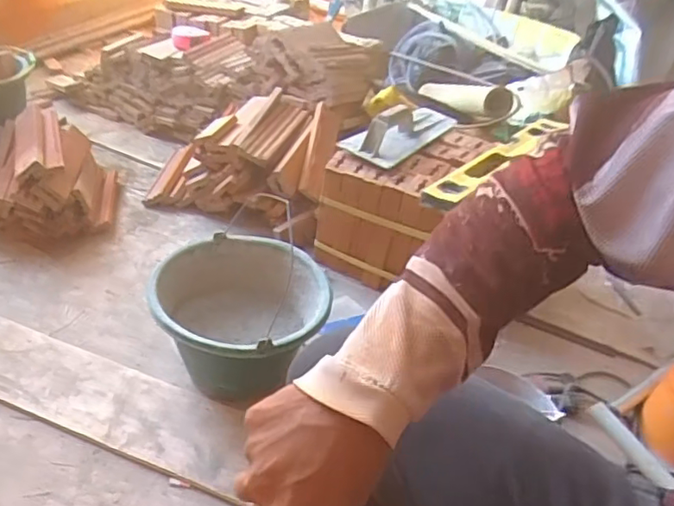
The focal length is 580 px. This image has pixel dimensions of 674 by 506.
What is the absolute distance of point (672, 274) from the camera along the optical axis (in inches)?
13.42

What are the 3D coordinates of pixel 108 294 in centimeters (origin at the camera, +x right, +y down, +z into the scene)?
(-44.4, 7.8, 105.7)

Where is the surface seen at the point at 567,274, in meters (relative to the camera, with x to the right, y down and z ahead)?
(0.148, 0.016, 0.413)

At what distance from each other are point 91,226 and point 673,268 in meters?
1.109

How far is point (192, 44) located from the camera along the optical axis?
150.7 centimetres

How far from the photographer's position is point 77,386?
2.831ft

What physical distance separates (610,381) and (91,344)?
0.888 m

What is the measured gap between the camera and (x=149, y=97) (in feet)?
5.095

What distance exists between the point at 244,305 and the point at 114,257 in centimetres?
36.7

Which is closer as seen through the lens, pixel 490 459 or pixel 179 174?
pixel 490 459

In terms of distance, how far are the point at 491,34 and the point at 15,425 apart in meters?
1.618

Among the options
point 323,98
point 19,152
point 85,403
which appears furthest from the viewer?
point 323,98

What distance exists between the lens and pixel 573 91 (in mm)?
1618

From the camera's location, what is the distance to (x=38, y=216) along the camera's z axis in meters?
1.119

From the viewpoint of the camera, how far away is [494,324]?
0.390 metres

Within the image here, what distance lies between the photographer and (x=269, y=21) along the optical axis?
1.716m

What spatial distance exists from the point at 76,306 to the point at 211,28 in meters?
0.969

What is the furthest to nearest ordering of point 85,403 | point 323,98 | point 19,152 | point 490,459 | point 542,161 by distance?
point 323,98, point 19,152, point 85,403, point 490,459, point 542,161

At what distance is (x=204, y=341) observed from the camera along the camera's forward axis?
2.454 ft

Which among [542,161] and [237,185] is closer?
[542,161]

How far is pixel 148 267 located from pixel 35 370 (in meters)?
0.340

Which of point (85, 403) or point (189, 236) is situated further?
point (189, 236)

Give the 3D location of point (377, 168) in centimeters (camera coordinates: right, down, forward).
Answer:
(6.3, -14.5, 106.4)
